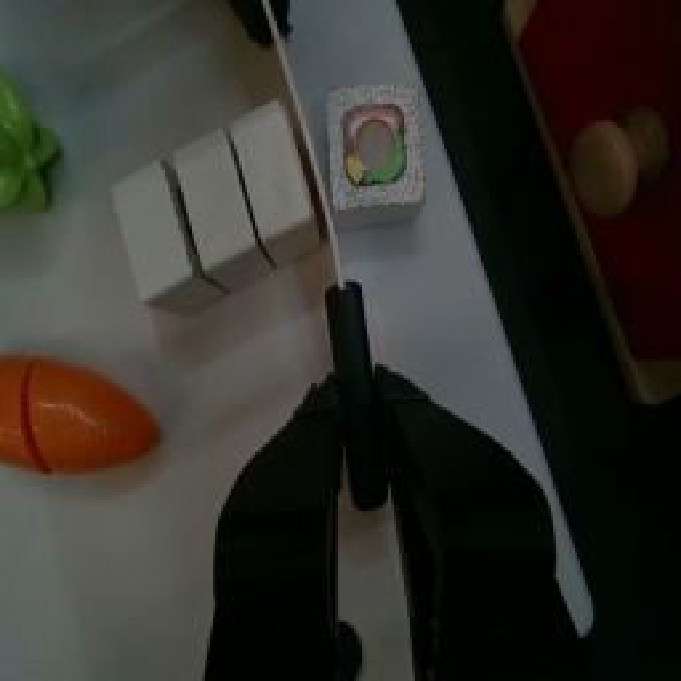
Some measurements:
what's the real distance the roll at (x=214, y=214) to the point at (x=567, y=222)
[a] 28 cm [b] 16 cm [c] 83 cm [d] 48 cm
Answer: b
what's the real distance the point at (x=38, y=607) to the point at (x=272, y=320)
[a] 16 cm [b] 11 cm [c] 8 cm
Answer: a
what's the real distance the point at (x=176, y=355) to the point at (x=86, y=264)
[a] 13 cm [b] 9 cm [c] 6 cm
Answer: c
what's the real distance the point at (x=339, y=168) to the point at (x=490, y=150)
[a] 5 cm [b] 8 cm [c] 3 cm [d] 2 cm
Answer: b
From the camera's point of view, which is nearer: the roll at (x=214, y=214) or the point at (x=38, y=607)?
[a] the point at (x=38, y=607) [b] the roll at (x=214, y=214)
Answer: b
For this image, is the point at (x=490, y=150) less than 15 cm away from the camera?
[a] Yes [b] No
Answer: b
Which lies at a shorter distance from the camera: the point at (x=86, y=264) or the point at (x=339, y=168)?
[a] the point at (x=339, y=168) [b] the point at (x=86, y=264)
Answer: a
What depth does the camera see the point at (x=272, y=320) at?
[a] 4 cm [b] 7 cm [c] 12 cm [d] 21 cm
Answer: d
